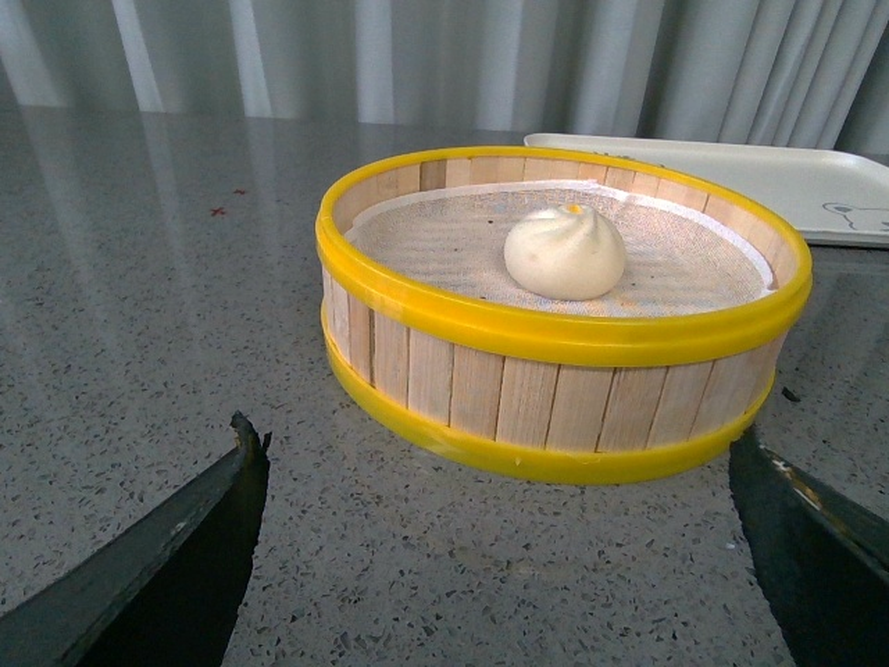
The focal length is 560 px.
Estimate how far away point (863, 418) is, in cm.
24.4
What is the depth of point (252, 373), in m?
0.248
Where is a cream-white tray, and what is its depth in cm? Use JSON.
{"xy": [838, 202], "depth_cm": 52.3}
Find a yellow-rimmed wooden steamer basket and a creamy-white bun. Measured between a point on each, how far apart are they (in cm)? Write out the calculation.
Yellow-rimmed wooden steamer basket: at (520, 392), depth: about 18.3 cm
Creamy-white bun: at (563, 253), depth: about 25.1 cm
Offset across the image: about 6.4 cm
Depth offset = 25.1 - 18.3 = 6.8 cm
Total distance = sqrt(offset across the image^2 + depth offset^2) = sqrt(6.4^2 + 6.8^2) = 9.3 cm
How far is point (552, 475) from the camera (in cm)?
19.9
